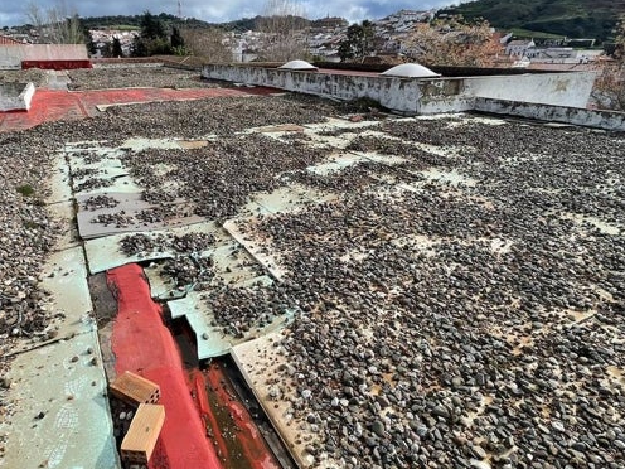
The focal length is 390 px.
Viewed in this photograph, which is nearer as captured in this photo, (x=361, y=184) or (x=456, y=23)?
(x=361, y=184)

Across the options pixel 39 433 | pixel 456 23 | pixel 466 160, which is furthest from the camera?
pixel 456 23

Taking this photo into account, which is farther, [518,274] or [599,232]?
[599,232]

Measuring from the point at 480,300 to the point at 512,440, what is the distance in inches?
60.9

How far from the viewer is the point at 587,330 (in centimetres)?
372

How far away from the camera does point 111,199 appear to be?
18.6 ft

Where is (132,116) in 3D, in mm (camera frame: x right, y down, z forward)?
(-5637, -3691, 11566)

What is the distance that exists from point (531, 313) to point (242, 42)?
75652mm

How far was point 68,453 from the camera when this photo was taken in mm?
2237

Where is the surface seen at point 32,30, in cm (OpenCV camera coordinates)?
(-3886, -2823, 4921)

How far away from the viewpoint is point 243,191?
20.6 ft

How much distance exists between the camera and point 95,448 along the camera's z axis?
2.28 metres

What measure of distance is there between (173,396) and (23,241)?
3120 mm

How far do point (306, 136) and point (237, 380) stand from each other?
25.9 ft

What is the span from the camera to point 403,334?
11.4 ft

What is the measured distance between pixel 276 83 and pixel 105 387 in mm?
18435

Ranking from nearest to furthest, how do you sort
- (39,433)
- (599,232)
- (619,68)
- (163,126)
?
(39,433), (599,232), (163,126), (619,68)

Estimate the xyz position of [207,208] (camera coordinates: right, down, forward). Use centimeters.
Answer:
(-156, -38, 558)

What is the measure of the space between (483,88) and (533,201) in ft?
29.2

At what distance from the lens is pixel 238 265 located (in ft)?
14.2

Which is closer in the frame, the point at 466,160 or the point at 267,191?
the point at 267,191

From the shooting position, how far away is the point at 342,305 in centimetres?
380

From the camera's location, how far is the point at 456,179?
7307mm
